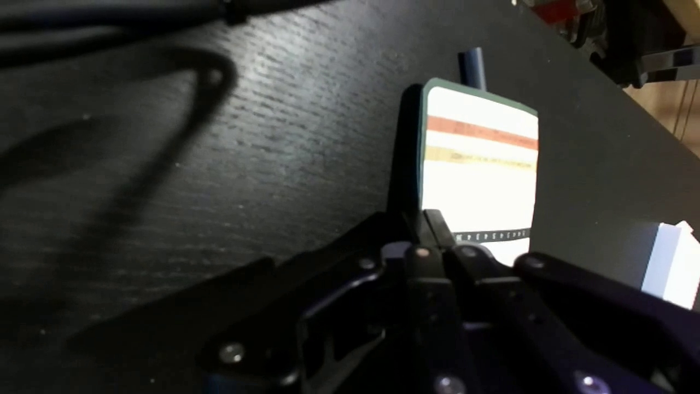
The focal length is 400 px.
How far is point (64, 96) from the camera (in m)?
0.108
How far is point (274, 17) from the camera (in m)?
0.139
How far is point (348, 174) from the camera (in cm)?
16.4
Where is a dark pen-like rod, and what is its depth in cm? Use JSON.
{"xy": [475, 69], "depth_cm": 19.2}
